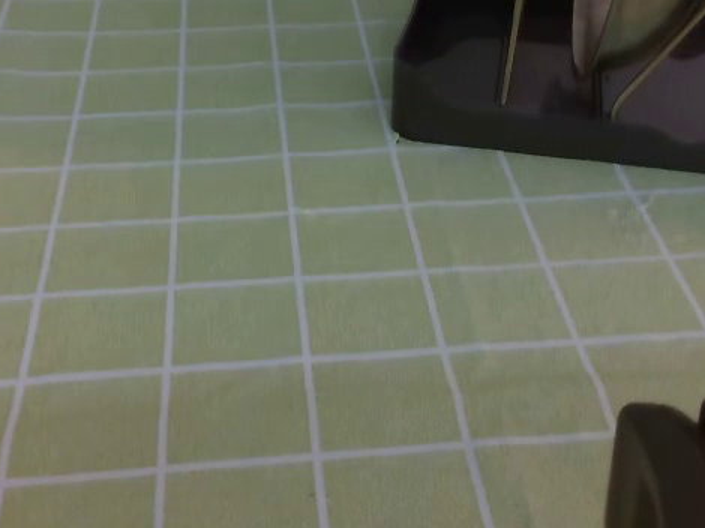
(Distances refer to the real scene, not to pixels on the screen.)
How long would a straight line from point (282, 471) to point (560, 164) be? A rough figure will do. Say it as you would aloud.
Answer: twenty centimetres
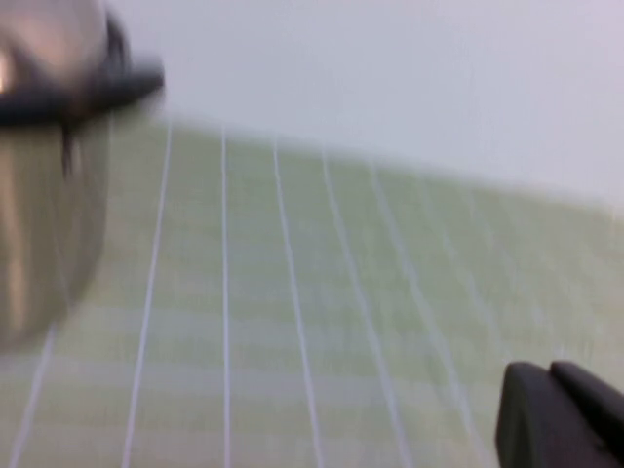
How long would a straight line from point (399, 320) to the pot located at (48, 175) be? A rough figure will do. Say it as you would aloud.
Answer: twenty-three centimetres
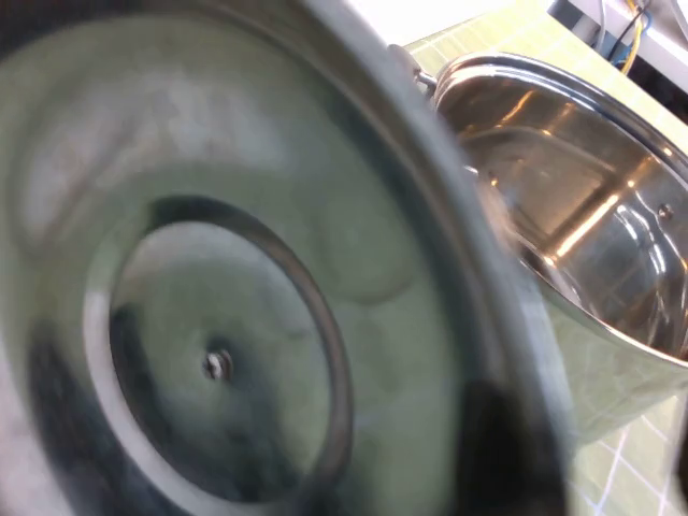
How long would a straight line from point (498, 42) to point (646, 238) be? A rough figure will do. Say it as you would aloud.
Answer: forty-three centimetres
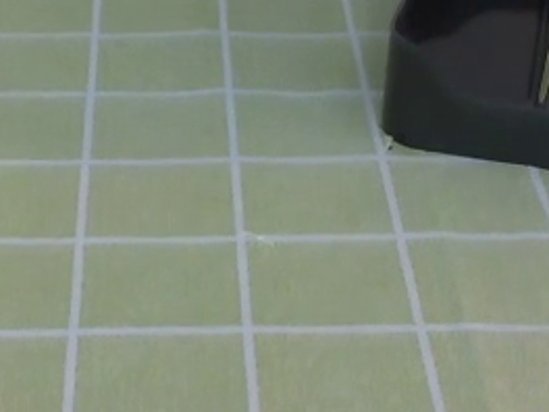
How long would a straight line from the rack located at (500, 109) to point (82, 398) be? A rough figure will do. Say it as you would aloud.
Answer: sixteen centimetres
